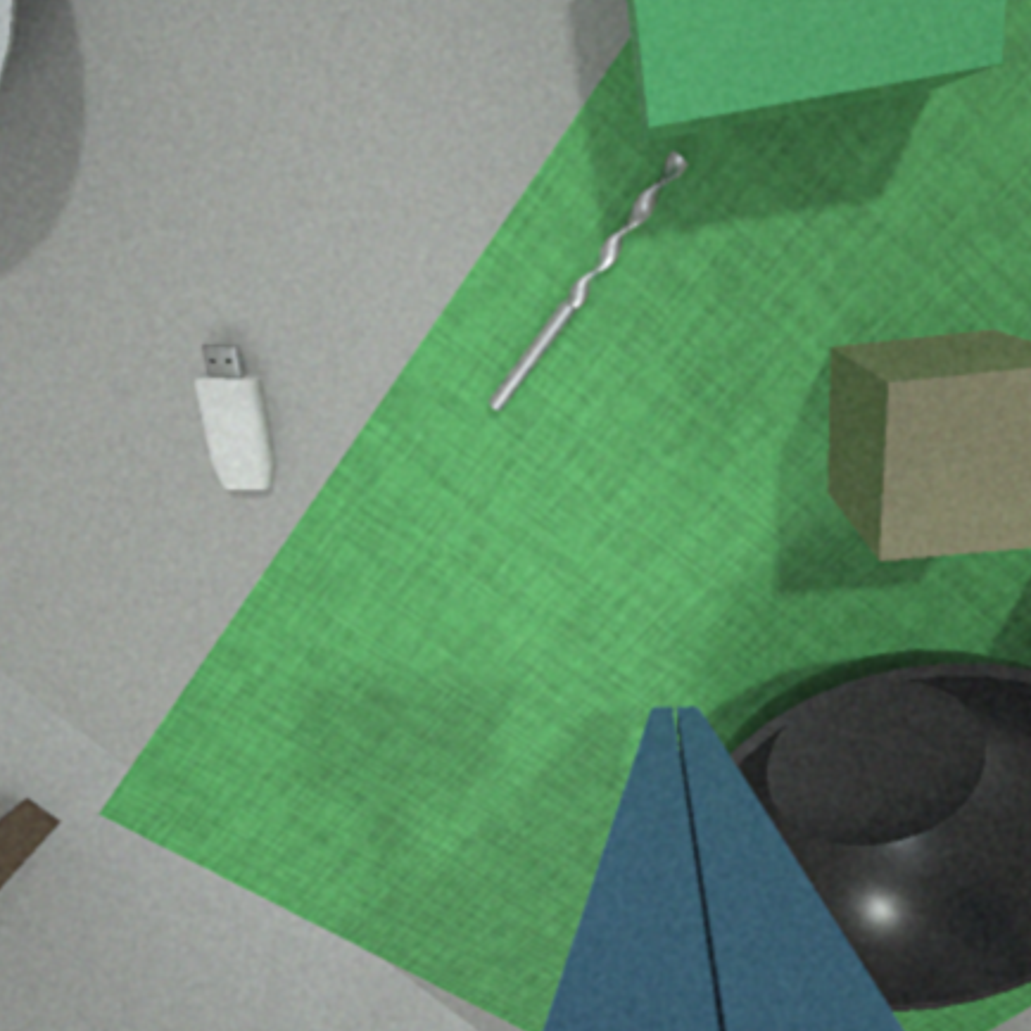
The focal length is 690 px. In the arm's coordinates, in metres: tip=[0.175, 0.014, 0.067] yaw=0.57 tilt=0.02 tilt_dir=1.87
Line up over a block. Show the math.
Block: pixel (956, 443)
Going straight down, the gripper lands at: (661, 608)
Offset right in the picture ≈ 0.049 m
Offset up in the picture ≈ 0.055 m
Picture right, in the arm's axes = (cos(yaw), sin(yaw)) = (cos(0.57), sin(0.57)) = (0.842, 0.540)
Picture up, in the arm's axes = (-sin(yaw), cos(yaw)) = (-0.540, 0.842)
Move = offset right × picture right + offset up × picture up = 0.049 × (0.842, 0.540) + 0.055 × (-0.540, 0.842) = (0.012, 0.073) m
Target = tip + move = (0.175, 0.014) + (0.012, 0.073) = (0.187, 0.087) m
Distance to move = √(0.012² + 0.073²) = 0.074 m
Lined up before the move (within 0.02 m)? 0.074 ≥ 0.02, so no
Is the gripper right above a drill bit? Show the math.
Drill bit: pixel (583, 288)
Going straight down, the gripper lands at: (661, 608)
Offset right in the picture ≈ -0.017 m
Offset up in the picture ≈ 0.081 m
Picture right, in the arm's axes = (cos(yaw), sin(yaw)) = (cos(0.57), sin(0.57)) = (0.842, 0.540)
Picture up, in the arm's axes = (-sin(yaw), cos(yaw)) = (-0.540, 0.842)
Move = offset right × picture right + offset up × picture up = -0.017 × (0.842, 0.540) + 0.081 × (-0.540, 0.842) = (-0.058, 0.059) m
Target = tip + move = (0.175, 0.014) + (-0.058, 0.059) = (0.117, 0.073) m
Distance to move = √((-0.058)² + 0.059²) = 0.083 m
Lined up (within 0.02 m)? 0.083 ≥ 0.02, so no
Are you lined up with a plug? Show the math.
Plug: pixel (233, 419)
Going straight down, the gripper lands at: (661, 608)
Offset right in the picture ≈ -0.098 m
Offset up in the picture ≈ 0.055 m
Picture right, in the arm's axes = (cos(yaw), sin(yaw)) = (cos(0.57), sin(0.57)) = (0.842, 0.540)
Picture up, in the arm's axes = (-sin(yaw), cos(yaw)) = (-0.540, 0.842)
Move = offset right × picture right + offset up × picture up = -0.098 × (0.842, 0.540) + 0.055 × (-0.540, 0.842) = (-0.112, -0.007) m
Target = tip + move = (0.175, 0.014) + (-0.112, -0.007) = (0.063, 0.007) m
Distance to move = √((-0.112)² + (-0.007)²) = 0.112 m
Lined up (within 0.02 m)? 0.112 ≥ 0.02, so no
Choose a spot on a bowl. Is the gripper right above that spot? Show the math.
Bowl: pixel (958, 816)
Going straight down, the gripper lands at: (661, 608)
Offset right in the picture ≈ 0.085 m
Offset up in the picture ≈ -0.068 m
Picture right, in the arm's axes = (cos(yaw), sin(yaw)) = (cos(0.57), sin(0.57)) = (0.842, 0.540)
Picture up, in the arm's axes = (-sin(yaw), cos(yaw)) = (-0.540, 0.842)
Move = offset right × picture right + offset up × picture up = 0.085 × (0.842, 0.540) + (-0.068) × (-0.540, 0.842) = (0.108, -0.011) m
Target = tip + move = (0.175, 0.014) + (0.108, -0.011) = (0.283, 0.003) m
Distance to move = √(0.108² + (-0.011)²) = 0.109 m
Lined up (within 0.02 m)? 0.109 ≥ 0.02, so no
